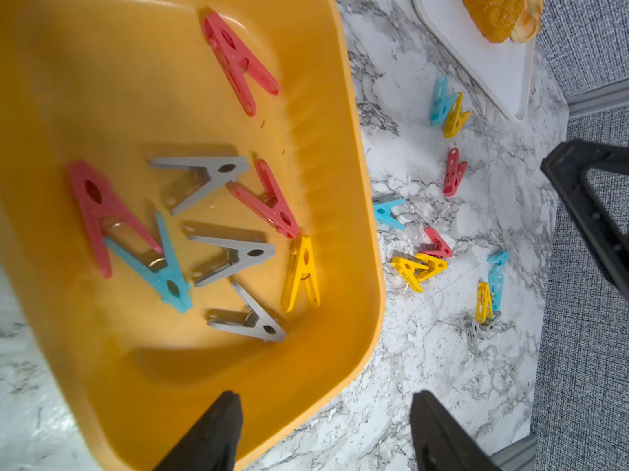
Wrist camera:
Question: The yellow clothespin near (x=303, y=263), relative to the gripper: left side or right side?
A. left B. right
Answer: A

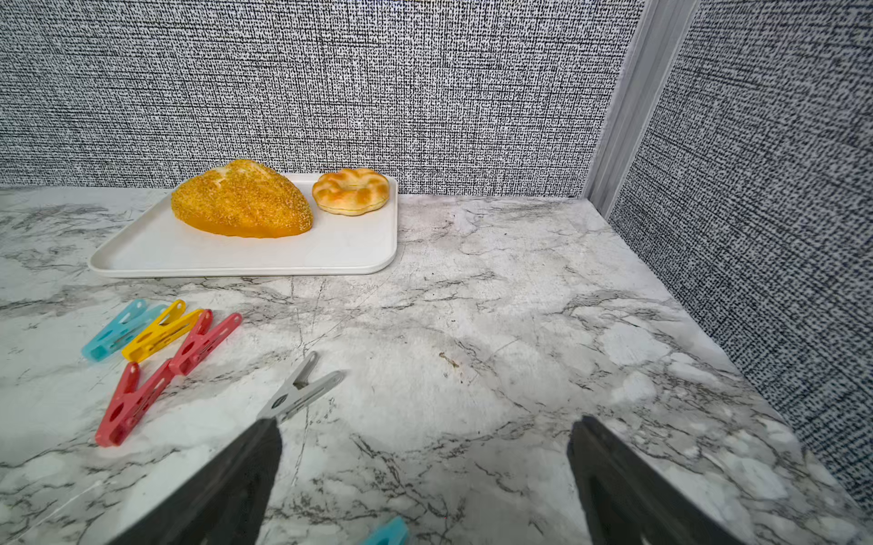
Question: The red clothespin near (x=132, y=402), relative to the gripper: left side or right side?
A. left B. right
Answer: A

